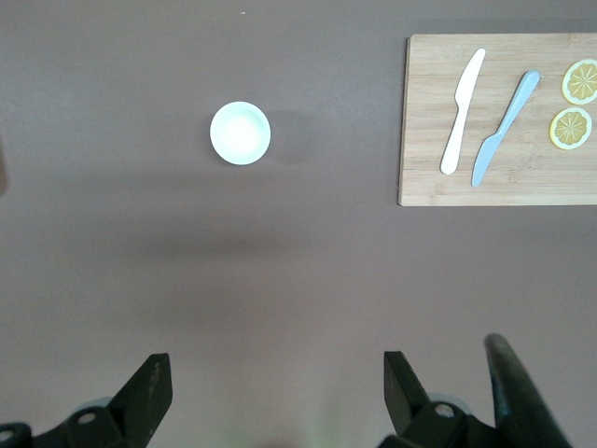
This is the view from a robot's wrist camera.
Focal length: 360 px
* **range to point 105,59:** 49.9 cm
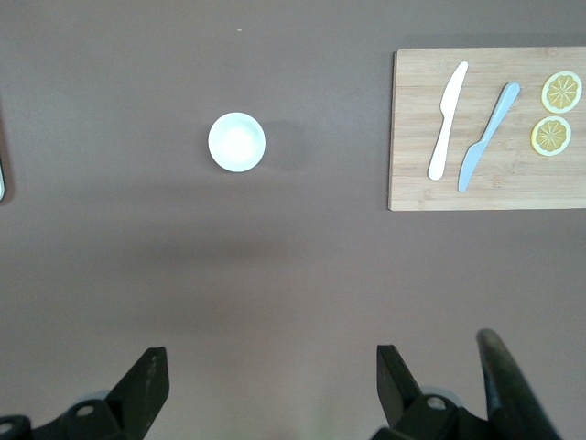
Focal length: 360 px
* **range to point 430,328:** 60.9 cm
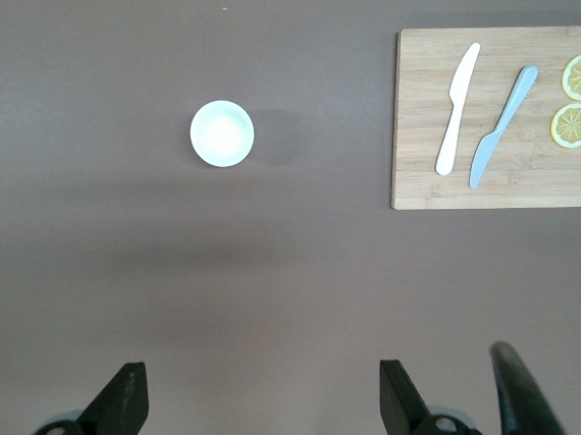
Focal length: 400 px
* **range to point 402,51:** 50.6 cm
